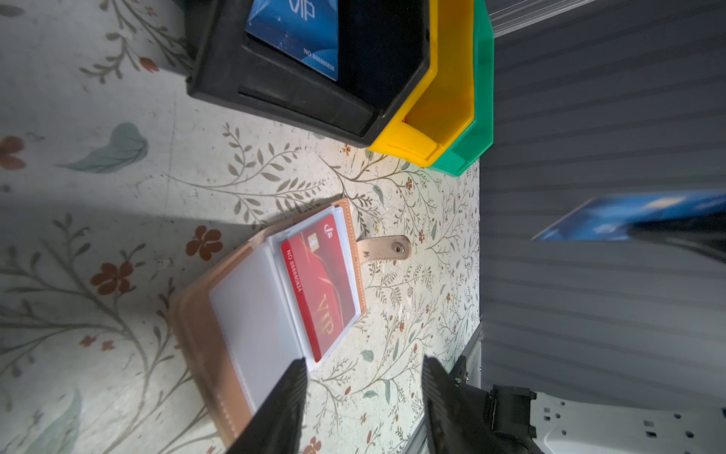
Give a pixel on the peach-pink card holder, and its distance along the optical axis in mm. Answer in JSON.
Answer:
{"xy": [204, 354], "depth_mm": 118}

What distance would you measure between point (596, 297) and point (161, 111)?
778 mm

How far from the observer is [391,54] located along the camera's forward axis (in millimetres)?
167

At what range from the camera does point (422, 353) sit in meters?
0.361

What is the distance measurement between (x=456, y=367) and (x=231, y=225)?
0.507 meters

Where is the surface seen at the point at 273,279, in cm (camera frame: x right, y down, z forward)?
(-5.2, 2.9, 14.8)

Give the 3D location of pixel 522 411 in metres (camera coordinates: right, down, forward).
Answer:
(0.237, 0.256, 0.376)

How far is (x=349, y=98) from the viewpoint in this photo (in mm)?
150

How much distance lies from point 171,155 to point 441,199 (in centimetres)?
37.0

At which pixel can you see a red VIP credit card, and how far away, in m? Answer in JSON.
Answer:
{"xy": [322, 290], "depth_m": 0.180}

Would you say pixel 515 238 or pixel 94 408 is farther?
pixel 515 238

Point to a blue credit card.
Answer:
(613, 219)

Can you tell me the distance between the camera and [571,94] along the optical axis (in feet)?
1.856

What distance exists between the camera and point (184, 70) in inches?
4.69

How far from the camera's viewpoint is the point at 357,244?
0.228m

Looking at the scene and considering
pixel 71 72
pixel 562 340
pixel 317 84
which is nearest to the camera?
pixel 71 72

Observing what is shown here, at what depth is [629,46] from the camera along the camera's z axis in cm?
50.7

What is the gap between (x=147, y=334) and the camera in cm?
11.0

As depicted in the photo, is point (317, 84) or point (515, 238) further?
point (515, 238)

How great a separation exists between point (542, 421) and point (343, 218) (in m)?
0.398
